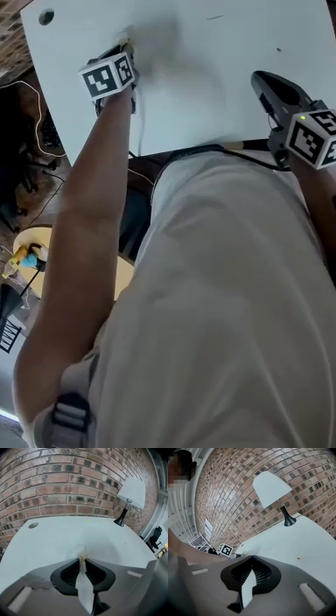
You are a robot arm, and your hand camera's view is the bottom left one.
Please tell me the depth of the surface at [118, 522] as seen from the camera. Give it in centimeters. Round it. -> 36 centimeters
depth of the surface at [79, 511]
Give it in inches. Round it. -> 13 inches
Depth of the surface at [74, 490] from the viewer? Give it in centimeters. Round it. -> 24 centimeters
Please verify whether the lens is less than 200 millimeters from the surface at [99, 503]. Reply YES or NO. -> NO
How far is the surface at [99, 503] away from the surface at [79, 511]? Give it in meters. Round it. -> 0.16 meters
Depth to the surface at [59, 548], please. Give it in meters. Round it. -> 0.13 meters
